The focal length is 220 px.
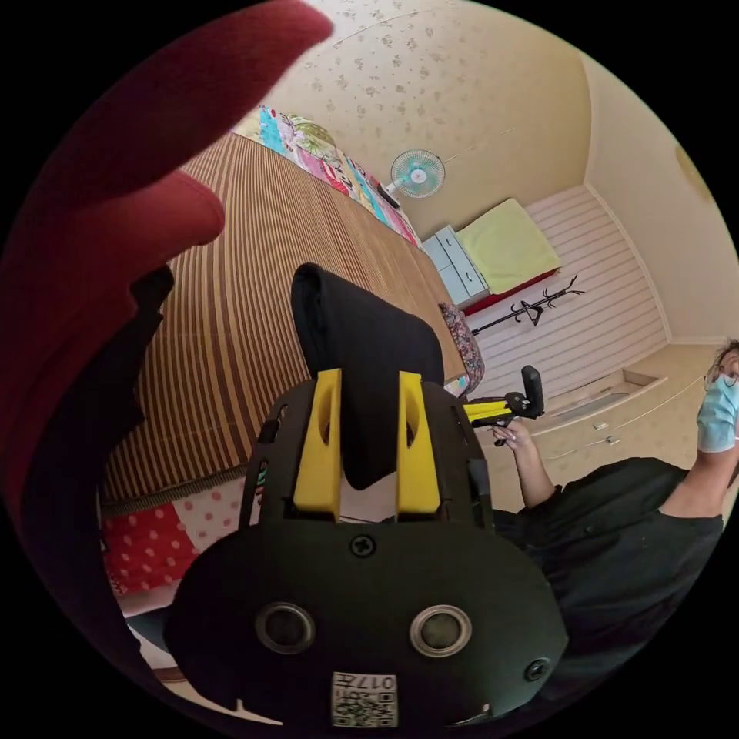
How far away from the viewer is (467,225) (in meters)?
2.184

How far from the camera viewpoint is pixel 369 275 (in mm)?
655

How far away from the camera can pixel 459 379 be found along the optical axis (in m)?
1.067

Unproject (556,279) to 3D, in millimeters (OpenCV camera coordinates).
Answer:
(2337, -1247, 1982)

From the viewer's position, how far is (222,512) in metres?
0.189

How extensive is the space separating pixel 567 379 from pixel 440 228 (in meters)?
2.523

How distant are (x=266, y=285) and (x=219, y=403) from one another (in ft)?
0.743

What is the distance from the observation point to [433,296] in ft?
3.929

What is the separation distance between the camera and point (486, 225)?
2066 mm

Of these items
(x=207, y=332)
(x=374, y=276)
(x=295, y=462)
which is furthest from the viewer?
(x=374, y=276)

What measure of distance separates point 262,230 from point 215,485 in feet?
1.552

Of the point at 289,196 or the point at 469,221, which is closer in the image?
the point at 289,196

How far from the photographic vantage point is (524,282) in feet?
6.773

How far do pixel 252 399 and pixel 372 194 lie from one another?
1.533 metres

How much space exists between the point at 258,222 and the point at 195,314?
0.931ft

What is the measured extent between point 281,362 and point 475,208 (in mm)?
2911

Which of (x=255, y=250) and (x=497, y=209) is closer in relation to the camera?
(x=255, y=250)

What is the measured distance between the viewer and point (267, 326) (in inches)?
12.44

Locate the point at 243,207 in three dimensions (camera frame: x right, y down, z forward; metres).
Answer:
(-0.286, -0.376, 0.340)

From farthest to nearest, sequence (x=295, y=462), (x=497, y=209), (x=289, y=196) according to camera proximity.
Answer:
(x=497, y=209) > (x=289, y=196) > (x=295, y=462)

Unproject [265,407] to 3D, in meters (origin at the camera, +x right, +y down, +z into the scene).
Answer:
(-0.146, 0.041, 0.272)

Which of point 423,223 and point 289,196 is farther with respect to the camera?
point 423,223

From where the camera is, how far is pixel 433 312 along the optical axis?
1081 millimetres
